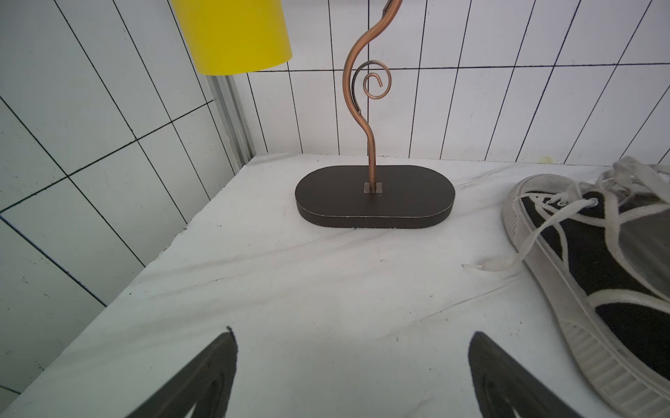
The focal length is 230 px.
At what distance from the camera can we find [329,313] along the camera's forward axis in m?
0.206

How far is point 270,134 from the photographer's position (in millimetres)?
467

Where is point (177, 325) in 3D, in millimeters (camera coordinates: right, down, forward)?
(-145, 96, 206)

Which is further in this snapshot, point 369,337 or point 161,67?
point 161,67

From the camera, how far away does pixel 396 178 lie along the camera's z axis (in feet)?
1.095

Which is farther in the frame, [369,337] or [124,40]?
[124,40]

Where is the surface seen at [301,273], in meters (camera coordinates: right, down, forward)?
(-0.043, 0.061, 0.239)

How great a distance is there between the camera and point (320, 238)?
27.3 cm

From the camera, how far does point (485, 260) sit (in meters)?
0.240

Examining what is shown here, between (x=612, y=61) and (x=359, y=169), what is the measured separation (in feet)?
1.215

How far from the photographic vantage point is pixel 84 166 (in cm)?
25.2

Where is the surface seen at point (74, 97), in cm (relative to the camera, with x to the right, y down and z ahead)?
(-27.6, -10.7, 24.1)

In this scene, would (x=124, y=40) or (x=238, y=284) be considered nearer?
(x=238, y=284)

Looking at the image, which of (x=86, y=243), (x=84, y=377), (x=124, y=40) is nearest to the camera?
(x=84, y=377)

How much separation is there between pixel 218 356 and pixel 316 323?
130 millimetres

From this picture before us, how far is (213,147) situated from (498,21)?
0.481m

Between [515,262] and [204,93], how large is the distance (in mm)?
502

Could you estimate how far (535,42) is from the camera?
1.069 feet

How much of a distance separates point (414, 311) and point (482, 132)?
0.331 meters

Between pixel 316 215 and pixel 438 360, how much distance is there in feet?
0.586

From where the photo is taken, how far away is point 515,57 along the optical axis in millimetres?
338

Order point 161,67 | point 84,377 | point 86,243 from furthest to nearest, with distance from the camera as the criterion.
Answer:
point 161,67 > point 86,243 > point 84,377

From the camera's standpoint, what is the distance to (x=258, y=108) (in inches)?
17.44
